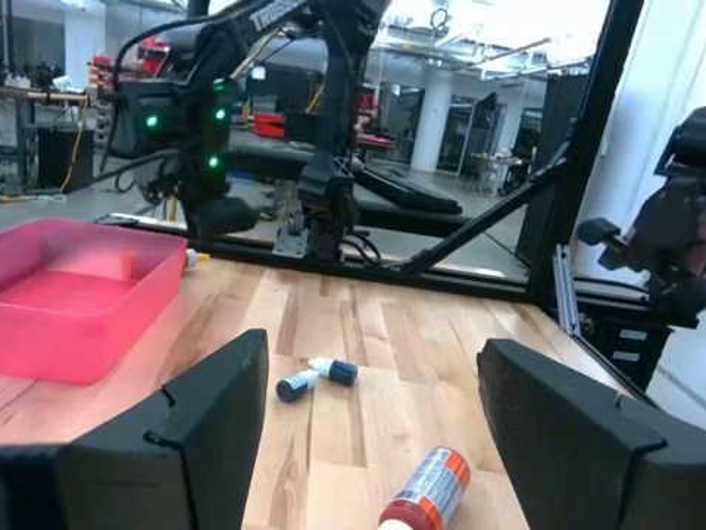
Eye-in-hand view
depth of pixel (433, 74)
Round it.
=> I'd estimate 417 cm.
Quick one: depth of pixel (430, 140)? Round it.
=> 434 cm, roughly.
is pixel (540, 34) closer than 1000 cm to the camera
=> yes
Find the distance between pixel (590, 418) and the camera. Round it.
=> It's about 7 cm away.
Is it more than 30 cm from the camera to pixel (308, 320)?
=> yes
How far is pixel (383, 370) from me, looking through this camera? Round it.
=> 50 cm or so.
